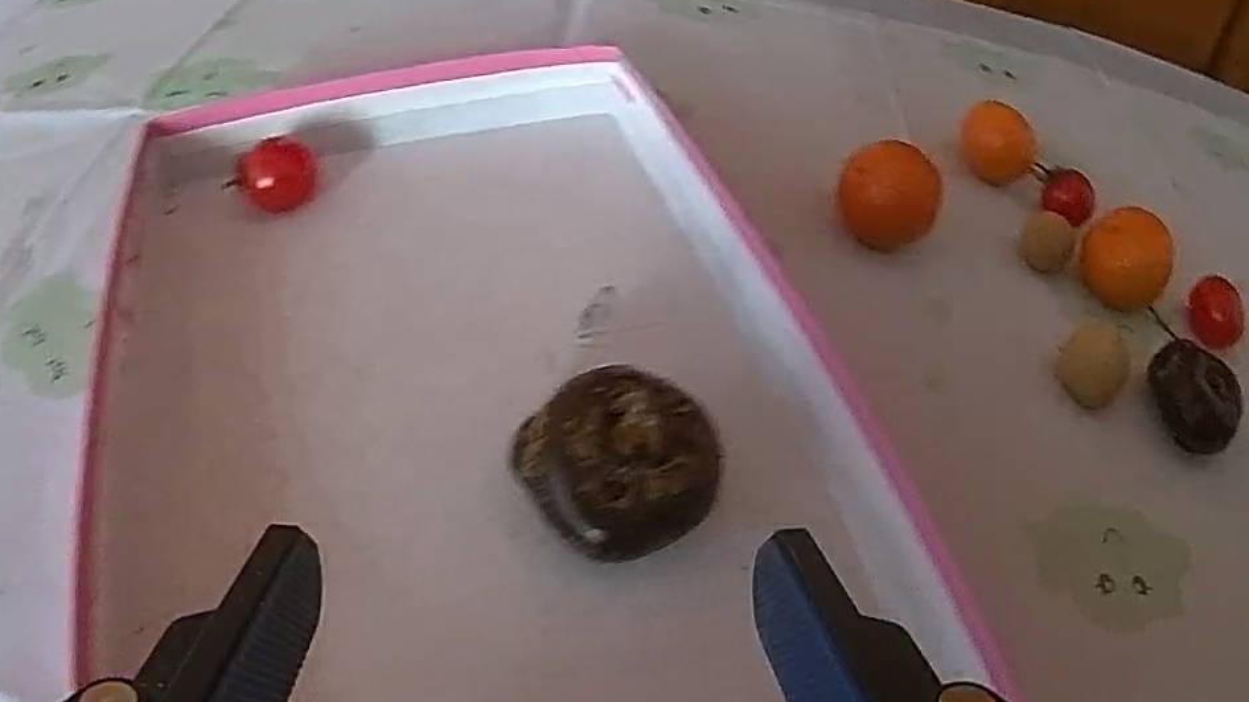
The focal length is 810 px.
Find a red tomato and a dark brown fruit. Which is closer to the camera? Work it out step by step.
Red tomato: pixel (279, 176), depth ≈ 26.5 cm
Dark brown fruit: pixel (619, 463), depth ≈ 18.0 cm
Compare the depths: 18.0 < 26.5
Closer: dark brown fruit
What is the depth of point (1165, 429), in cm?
22.2
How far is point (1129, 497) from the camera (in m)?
0.20
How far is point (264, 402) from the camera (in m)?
0.22
